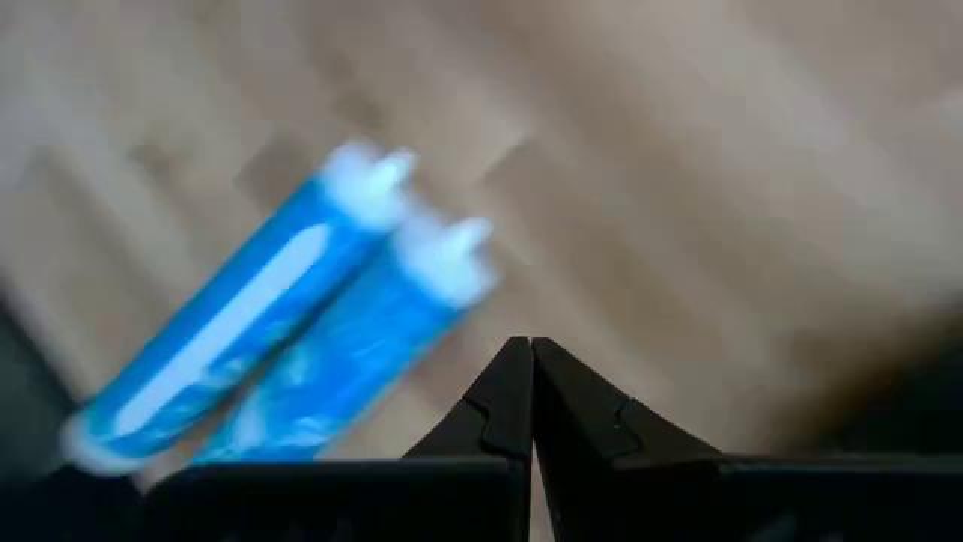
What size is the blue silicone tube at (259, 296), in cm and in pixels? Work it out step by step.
True span ≈ 23.8 cm
Endpoints: (87, 469), (404, 152)
Apparent span = √((404 − 87)² + (469 − 152)²) = 448 px
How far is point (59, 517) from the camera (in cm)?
32.1
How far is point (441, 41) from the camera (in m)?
0.250
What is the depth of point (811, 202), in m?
0.218
